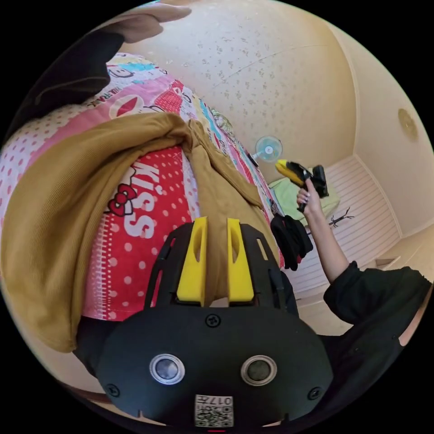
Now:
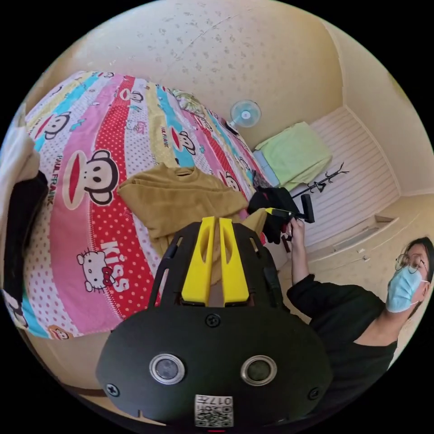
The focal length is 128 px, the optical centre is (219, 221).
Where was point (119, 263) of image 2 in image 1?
[149, 191]
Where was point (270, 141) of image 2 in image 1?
[282, 181]
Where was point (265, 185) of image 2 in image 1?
[281, 214]
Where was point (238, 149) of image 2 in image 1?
[258, 178]
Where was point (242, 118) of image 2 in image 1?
[265, 152]
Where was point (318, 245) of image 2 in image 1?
[316, 289]
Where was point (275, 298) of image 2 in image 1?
on the gripper
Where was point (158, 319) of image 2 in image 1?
on the gripper
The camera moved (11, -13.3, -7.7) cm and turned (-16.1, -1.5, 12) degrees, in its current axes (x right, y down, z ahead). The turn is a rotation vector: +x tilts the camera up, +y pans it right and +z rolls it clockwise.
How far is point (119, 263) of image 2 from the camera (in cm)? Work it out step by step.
In image 1: (149, 191)
Lens distortion: too large to triangulate
Depth: about 19.6 cm
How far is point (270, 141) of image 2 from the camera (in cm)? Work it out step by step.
In image 1: (282, 181)
Lens distortion: too large to triangulate
Depth: about 184.7 cm
